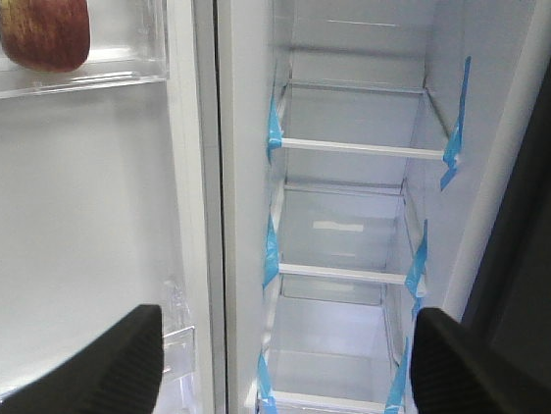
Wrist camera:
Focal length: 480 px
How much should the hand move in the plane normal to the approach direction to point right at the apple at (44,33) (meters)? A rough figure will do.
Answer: left 0.17, up 0.07
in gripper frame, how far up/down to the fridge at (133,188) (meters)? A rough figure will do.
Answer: down 0.08
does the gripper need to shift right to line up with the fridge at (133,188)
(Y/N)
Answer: N
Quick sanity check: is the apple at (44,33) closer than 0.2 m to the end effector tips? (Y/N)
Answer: N
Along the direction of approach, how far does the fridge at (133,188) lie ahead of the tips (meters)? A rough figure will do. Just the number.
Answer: 0.39
